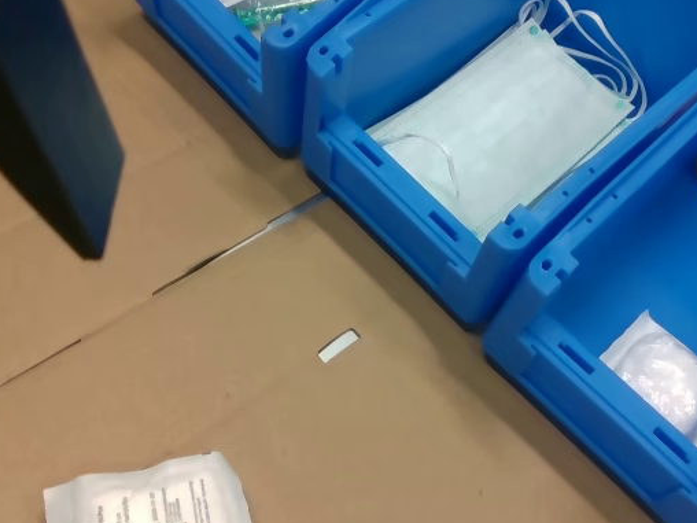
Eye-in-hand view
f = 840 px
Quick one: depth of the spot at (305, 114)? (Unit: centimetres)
46.7 centimetres

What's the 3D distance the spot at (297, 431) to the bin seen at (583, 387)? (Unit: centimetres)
14.4 centimetres

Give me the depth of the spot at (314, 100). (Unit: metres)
0.448 metres

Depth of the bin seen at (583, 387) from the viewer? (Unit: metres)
0.415 metres

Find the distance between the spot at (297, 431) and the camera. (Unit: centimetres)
42.9 centimetres

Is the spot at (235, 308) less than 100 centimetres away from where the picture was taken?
yes

